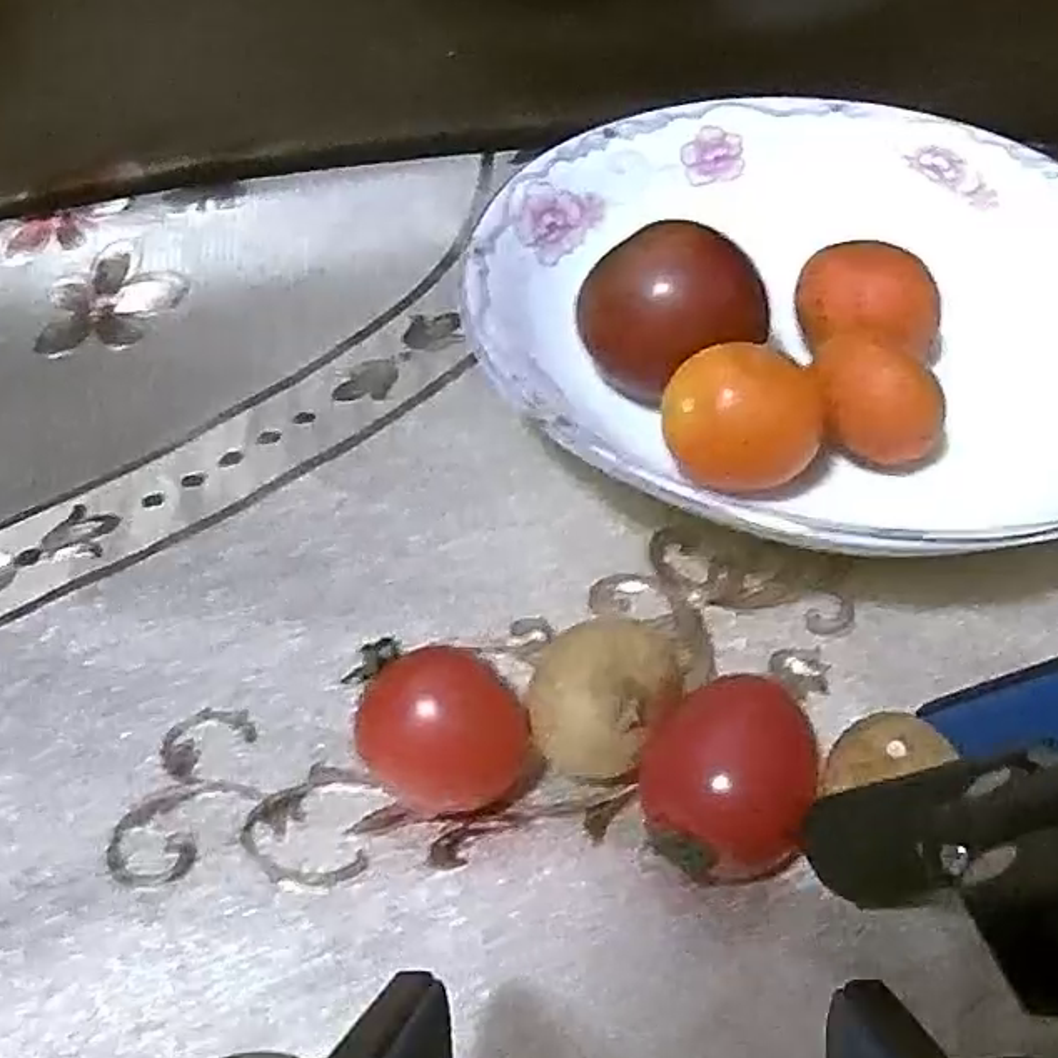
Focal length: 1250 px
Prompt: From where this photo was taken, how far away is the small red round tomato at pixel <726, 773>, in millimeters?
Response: I'd estimate 194 millimeters.

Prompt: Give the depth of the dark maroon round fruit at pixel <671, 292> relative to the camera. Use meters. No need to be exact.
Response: Approximately 0.25 meters.

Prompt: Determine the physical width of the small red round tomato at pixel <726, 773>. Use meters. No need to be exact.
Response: About 0.03 meters.

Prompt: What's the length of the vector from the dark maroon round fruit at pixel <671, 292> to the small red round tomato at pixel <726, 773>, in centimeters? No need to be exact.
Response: I'd say 12 centimeters.

